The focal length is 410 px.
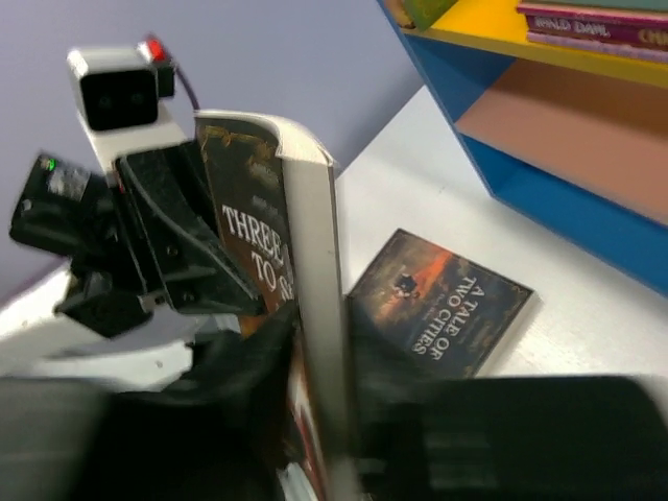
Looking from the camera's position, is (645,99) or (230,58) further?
(230,58)

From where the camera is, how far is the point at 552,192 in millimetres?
474

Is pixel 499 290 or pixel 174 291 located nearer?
pixel 174 291

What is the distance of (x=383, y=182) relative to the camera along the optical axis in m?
0.67

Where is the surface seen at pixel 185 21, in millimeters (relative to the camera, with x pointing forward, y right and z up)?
(553, -204, 315)

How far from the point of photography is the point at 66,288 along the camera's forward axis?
35.7 cm

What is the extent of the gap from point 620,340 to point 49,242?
18.23 inches

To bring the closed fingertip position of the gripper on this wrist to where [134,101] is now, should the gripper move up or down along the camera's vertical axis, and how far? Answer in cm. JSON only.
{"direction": "up", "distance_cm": 11.0}

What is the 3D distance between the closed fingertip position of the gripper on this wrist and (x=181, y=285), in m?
0.12

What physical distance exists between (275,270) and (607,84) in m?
0.34

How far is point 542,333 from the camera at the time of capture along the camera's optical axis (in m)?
0.42

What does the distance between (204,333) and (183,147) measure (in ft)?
1.02

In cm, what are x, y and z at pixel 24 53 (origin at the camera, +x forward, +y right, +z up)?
(49.4, -37.7, 24.2)

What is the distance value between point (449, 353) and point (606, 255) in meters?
0.19

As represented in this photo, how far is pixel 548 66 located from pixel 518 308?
24.0 centimetres

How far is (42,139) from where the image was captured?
547mm

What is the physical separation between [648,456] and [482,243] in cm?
50.5

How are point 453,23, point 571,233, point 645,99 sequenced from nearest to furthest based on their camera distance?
point 453,23 → point 645,99 → point 571,233

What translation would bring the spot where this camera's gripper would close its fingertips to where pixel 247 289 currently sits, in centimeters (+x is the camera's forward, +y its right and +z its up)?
(5.8, -3.9, 0.1)

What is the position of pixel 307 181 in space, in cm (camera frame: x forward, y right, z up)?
(10.8, -0.7, 1.9)

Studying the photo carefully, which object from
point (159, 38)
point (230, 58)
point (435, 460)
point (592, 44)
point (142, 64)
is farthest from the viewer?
point (230, 58)

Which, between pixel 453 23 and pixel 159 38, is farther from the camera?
pixel 159 38

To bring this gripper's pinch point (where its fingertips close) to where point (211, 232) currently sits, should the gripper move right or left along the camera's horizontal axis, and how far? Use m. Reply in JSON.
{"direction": "left", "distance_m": 0.063}

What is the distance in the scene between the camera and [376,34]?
2.237ft

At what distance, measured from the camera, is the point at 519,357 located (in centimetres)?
41.9

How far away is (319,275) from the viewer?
11.7 centimetres

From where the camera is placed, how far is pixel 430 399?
0.118ft
